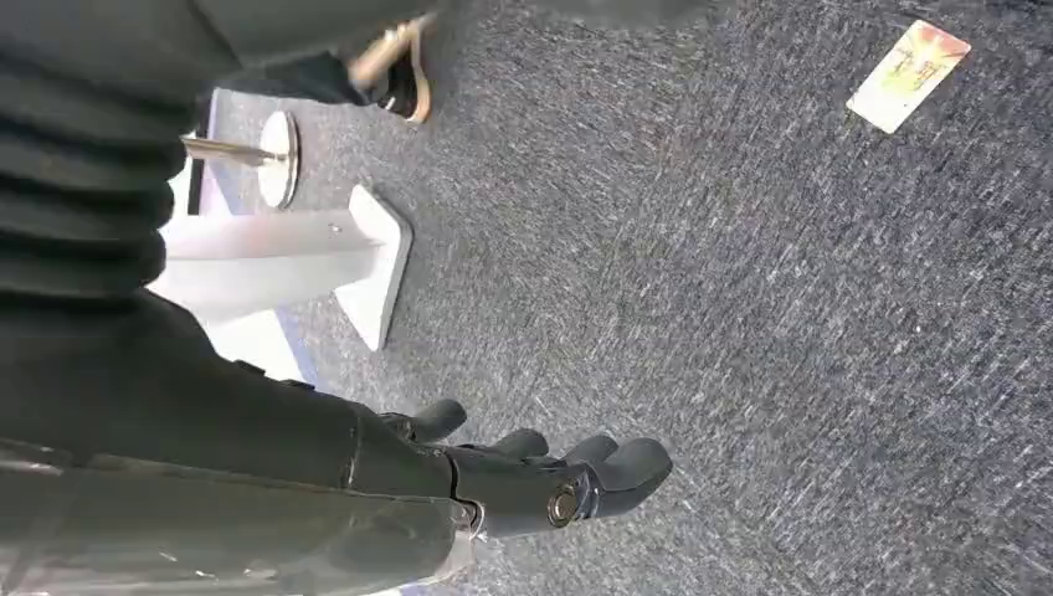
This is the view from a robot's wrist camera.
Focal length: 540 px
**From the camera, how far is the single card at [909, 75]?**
Around 0.556 metres.

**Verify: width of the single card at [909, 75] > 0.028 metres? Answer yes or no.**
Yes.

